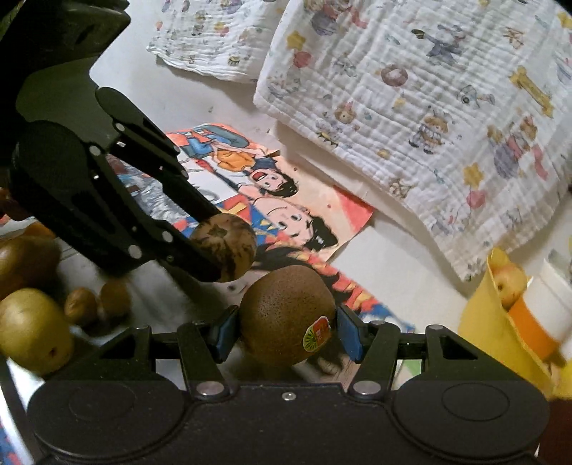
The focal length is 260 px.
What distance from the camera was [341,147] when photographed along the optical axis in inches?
14.23

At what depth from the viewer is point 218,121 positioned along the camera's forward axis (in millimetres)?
521

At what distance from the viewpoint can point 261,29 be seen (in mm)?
346

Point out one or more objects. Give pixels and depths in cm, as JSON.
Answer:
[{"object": "small red-and-green sticker", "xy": [316, 334], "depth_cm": 13.1}, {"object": "cartoon-printed sheet", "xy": [272, 186], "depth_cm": 39.7}, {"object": "kiwi", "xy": [286, 315], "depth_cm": 12.5}]

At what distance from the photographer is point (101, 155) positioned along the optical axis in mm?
108

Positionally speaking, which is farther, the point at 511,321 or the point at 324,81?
the point at 324,81

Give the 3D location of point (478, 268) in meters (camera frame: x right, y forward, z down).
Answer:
(0.262, 0.302, 0.030)

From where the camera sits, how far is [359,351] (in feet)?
0.327

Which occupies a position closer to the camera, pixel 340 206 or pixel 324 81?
pixel 324 81

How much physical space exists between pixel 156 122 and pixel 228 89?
331mm

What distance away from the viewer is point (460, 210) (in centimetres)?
29.0

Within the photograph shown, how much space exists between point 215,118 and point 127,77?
58.0cm

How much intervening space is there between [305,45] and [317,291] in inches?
13.63

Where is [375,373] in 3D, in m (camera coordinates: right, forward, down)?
(0.022, 0.062, 0.033)

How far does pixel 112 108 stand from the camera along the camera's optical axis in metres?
0.132

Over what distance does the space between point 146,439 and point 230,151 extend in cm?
46.0

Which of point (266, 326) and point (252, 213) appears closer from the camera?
point (266, 326)

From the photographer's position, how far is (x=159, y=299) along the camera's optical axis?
0.196 metres
